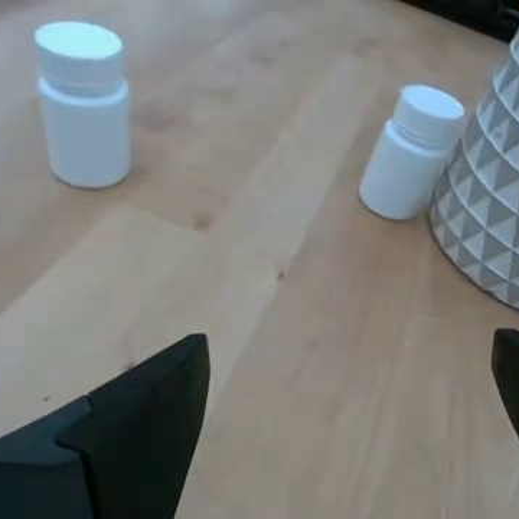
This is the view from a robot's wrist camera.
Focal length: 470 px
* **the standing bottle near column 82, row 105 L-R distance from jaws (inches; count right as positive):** -4.4
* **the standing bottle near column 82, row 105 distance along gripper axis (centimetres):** 12.4
